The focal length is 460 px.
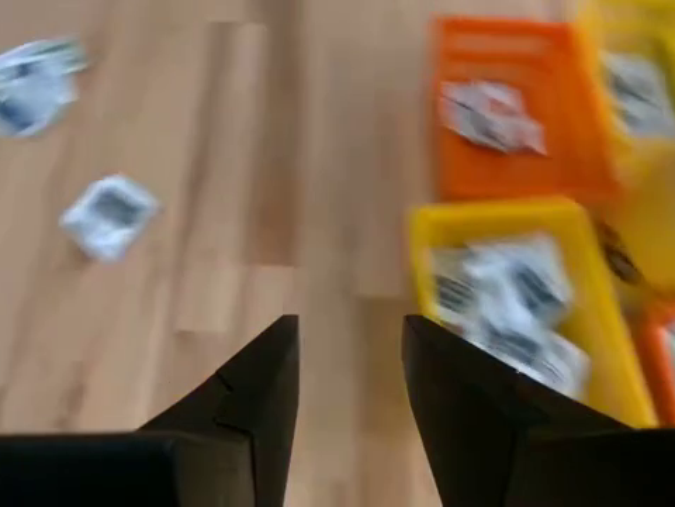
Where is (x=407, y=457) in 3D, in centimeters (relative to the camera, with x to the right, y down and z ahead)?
(4.3, 12.8, 28.8)

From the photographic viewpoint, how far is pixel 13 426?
0.881 feet

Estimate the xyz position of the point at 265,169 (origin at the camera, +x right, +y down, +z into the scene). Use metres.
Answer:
(-0.057, -0.065, 0.352)

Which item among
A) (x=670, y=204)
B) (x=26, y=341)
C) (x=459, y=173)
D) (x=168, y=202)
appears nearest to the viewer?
(x=670, y=204)

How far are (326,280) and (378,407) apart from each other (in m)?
0.092

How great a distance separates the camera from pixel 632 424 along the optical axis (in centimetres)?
26.3

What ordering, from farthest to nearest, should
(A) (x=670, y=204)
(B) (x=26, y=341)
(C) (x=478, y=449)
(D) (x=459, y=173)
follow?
1. (D) (x=459, y=173)
2. (B) (x=26, y=341)
3. (A) (x=670, y=204)
4. (C) (x=478, y=449)

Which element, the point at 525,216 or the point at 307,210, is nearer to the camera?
the point at 525,216

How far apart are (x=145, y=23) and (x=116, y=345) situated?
286 mm

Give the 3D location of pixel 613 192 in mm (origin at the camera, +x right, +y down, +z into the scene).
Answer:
(181, -40, 306)

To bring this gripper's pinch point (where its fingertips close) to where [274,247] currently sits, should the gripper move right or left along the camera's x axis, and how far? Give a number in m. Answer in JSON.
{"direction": "left", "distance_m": 0.050}

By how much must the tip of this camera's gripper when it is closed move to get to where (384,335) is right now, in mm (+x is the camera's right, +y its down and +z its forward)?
(27, 38, 205)

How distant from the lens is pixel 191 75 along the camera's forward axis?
377mm

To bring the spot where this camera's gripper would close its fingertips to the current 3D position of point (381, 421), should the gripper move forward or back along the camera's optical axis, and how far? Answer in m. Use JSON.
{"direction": "forward", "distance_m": 0.184}

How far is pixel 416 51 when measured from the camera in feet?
1.348

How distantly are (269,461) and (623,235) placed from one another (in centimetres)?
30.6

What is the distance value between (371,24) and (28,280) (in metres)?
0.355

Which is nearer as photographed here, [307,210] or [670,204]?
[670,204]

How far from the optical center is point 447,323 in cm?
28.5

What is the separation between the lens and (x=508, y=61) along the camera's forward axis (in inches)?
15.01

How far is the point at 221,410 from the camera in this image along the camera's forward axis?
0.061 m

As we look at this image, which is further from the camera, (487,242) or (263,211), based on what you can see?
(263,211)

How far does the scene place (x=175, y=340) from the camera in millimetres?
298

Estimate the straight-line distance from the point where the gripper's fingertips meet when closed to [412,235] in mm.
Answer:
180

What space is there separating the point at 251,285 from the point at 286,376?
0.799ft

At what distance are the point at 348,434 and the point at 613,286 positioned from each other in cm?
20.8

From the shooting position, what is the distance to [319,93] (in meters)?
0.383
